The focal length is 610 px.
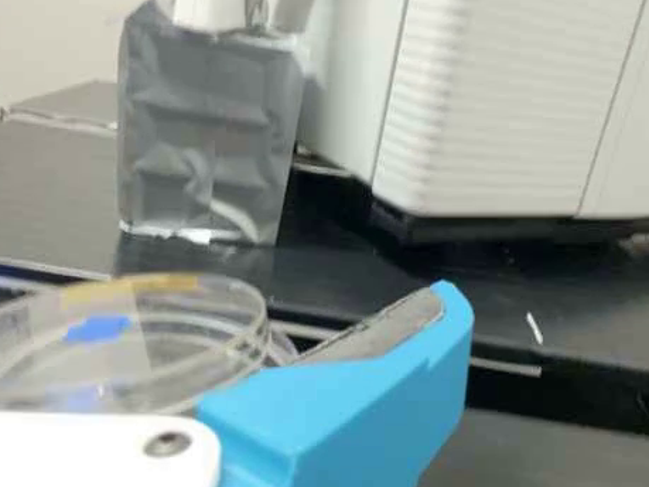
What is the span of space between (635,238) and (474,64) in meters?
0.25

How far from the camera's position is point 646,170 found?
15.04 inches

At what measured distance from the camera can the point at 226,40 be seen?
12.41 inches

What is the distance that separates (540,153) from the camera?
33.5 centimetres

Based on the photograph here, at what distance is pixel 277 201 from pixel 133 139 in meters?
0.08

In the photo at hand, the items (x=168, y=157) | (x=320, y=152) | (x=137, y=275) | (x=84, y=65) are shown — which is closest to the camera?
(x=137, y=275)

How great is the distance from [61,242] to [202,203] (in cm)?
7.3

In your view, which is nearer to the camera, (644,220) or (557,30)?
(557,30)

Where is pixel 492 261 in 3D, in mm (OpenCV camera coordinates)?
(104, 11, 376)

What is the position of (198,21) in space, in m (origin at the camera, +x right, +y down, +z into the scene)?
(-0.059, -0.105, 0.295)

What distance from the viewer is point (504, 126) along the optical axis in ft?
1.04

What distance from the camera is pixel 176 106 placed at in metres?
0.33

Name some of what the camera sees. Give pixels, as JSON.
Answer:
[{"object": "transparent lid", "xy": [214, 305]}, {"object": "dish", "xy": [45, 388]}]

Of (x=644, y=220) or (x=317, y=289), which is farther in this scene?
(x=644, y=220)

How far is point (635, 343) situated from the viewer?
11.77 inches

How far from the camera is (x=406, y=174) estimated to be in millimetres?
316

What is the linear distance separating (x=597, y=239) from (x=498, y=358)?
6.54 inches

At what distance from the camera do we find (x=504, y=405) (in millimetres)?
287
